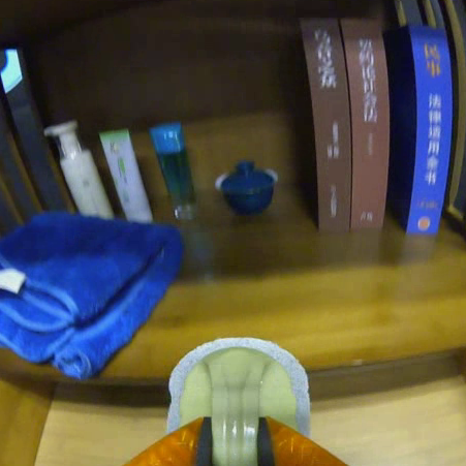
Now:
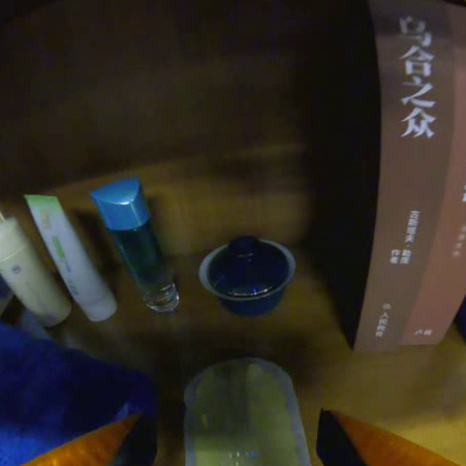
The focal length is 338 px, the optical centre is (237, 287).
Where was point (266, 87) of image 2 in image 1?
[259, 74]
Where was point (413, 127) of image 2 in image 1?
[325, 82]
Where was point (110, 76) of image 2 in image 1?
[158, 65]
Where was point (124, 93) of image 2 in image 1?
[167, 76]
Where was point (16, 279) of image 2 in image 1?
[82, 191]
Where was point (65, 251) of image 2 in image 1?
[126, 167]
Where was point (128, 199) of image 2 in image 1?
[172, 133]
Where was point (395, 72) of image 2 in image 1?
[313, 57]
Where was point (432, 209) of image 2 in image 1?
[346, 124]
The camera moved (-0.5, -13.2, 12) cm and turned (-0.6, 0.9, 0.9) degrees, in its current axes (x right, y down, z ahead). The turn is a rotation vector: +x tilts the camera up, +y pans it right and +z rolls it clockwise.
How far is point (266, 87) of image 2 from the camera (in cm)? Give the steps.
In image 1: (259, 74)
Lens distortion: too large to triangulate
Depth by eye ≈ 23.7 cm
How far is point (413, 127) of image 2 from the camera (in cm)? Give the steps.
In image 1: (325, 82)
Lens distortion: too large to triangulate
Depth by eye ≈ 11.7 cm
